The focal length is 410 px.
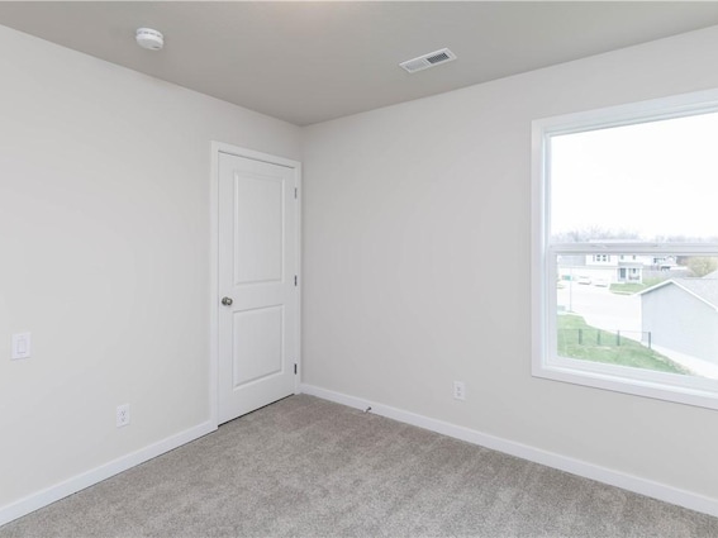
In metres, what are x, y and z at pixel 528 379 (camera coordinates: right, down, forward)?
(1.10, 0.71, 2.65)

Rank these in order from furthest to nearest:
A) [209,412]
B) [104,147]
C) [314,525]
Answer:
[209,412] → [104,147] → [314,525]

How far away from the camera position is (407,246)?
321 cm

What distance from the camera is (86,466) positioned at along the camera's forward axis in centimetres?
244

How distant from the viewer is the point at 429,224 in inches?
121

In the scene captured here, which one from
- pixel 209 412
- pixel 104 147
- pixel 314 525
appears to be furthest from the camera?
pixel 209 412

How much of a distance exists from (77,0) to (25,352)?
174 centimetres

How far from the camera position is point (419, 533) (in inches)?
78.1

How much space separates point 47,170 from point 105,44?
0.75 metres

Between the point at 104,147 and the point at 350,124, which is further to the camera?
the point at 350,124

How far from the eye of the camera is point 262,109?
3.34 m

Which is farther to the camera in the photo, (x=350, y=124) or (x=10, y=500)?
(x=350, y=124)

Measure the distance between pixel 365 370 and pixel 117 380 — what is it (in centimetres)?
180

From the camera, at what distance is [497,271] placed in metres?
2.76

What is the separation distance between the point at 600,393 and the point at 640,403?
0.19m

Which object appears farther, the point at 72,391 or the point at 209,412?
the point at 209,412

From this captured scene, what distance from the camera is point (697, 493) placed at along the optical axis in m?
2.12

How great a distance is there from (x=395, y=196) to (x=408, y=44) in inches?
46.9

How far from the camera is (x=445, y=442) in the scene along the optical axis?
2.90 metres

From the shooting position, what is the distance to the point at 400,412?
10.7 ft

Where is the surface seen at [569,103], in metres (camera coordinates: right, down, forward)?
(1.27, -1.00, 2.47)

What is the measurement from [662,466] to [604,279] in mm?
1058

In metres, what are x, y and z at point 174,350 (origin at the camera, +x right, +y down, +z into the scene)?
(-1.28, 0.56, 2.90)
